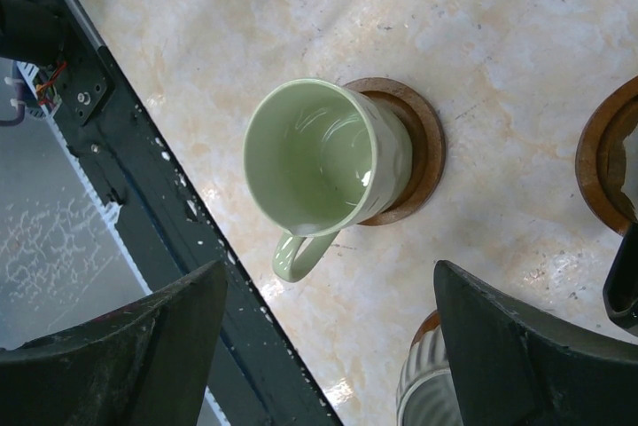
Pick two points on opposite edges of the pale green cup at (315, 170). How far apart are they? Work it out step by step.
Real size: about 8.9 cm
Edges: (260, 103), (358, 222)
Apparent size = sqrt((358 - 260)^2 + (222 - 103)^2) = 154 px
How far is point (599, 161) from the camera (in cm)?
22.9
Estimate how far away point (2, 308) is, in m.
0.55
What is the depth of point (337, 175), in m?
0.30
